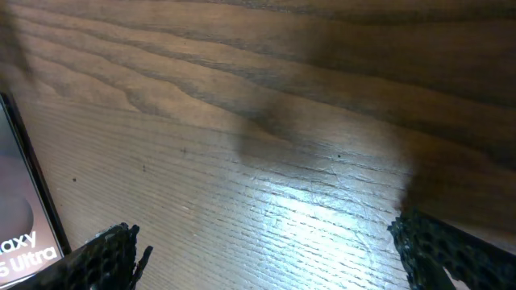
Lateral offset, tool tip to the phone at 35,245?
left: 19.2 cm
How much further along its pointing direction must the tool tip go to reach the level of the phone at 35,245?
roughly 9.5 cm
